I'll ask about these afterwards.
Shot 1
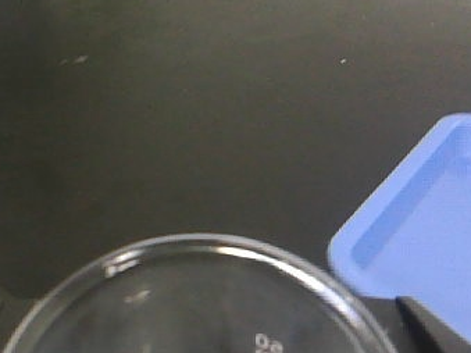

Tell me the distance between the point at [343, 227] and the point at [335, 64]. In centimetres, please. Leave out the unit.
31.6
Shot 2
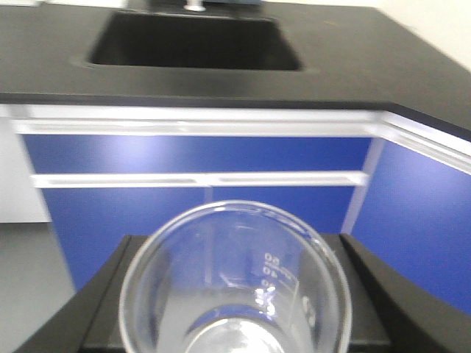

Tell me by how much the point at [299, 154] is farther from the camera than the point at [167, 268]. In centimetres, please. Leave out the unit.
76.3
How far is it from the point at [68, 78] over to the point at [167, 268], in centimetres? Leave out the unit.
77.7
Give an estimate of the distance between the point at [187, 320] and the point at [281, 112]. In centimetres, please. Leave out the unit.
72.4
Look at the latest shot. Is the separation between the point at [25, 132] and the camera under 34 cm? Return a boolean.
false
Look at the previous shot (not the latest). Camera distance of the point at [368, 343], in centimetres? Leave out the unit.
10.2
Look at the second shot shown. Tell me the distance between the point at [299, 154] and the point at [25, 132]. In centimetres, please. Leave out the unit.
59.8
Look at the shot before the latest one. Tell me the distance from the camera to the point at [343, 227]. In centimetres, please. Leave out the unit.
48.3
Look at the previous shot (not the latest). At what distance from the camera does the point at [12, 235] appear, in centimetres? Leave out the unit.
49.7
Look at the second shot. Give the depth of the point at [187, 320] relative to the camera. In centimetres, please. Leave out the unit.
10.9
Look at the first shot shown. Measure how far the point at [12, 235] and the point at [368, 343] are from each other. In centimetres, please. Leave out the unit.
43.4
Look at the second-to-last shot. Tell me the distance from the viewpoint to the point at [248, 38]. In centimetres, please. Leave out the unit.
78.4
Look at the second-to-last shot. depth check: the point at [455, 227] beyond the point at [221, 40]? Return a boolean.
false
